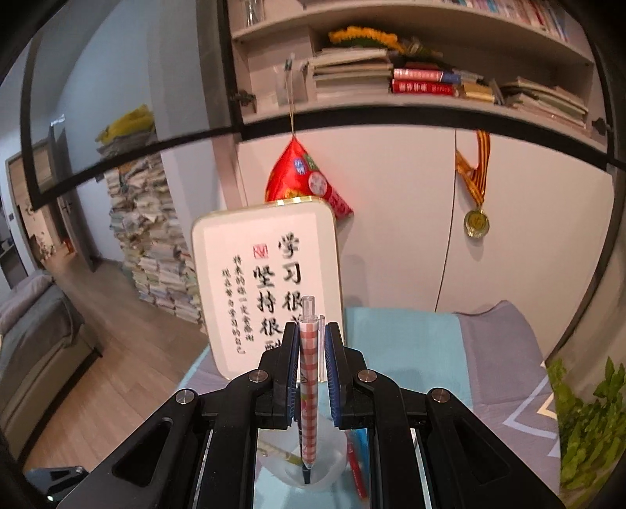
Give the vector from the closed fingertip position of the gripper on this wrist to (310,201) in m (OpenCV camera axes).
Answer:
(-0.002, -0.116, 0.153)

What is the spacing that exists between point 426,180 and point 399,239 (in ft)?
0.508

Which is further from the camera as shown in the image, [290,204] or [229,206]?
[229,206]

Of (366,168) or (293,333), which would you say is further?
(366,168)

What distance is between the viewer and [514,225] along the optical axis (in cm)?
40.0

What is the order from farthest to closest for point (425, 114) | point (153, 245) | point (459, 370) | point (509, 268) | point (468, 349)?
point (153, 245) → point (509, 268) → point (425, 114) → point (468, 349) → point (459, 370)

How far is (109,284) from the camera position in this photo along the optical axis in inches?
68.23

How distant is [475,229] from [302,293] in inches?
16.21

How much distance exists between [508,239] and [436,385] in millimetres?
399

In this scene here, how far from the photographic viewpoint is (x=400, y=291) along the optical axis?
0.612 metres

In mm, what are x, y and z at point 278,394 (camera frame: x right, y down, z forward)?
(-11, 42, 72)

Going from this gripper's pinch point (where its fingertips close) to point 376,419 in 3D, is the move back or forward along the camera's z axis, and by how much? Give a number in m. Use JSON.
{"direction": "back", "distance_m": 0.071}

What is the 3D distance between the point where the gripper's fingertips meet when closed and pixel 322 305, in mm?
168

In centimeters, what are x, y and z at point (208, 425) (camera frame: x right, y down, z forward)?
(-3.5, 5.4, 6.4)

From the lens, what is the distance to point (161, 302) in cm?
128.8

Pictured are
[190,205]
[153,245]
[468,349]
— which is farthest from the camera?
[153,245]

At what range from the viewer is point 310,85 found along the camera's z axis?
47.4 centimetres

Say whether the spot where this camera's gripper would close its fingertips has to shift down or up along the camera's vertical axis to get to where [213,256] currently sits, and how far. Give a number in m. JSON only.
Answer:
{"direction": "up", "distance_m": 0.051}

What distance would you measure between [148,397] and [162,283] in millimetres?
626

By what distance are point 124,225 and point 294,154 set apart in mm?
1146

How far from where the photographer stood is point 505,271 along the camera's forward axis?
0.463 m

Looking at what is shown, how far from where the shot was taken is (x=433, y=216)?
478mm

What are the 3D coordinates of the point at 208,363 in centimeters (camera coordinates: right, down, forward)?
(-17.0, 15.9, 35.2)

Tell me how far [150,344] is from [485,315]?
1464mm

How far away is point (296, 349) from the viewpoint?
0.101 metres

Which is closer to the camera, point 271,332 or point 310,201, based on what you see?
point 310,201

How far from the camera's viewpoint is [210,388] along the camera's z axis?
31.1cm
